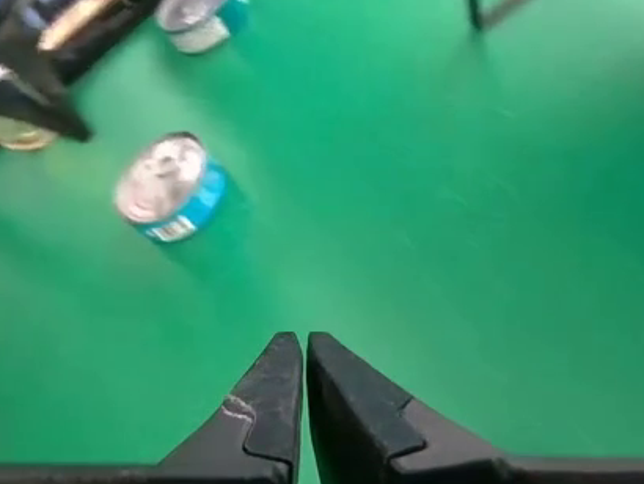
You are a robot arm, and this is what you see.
Do you know how wide the can located at (173, 183) is? -> around 7.7 cm
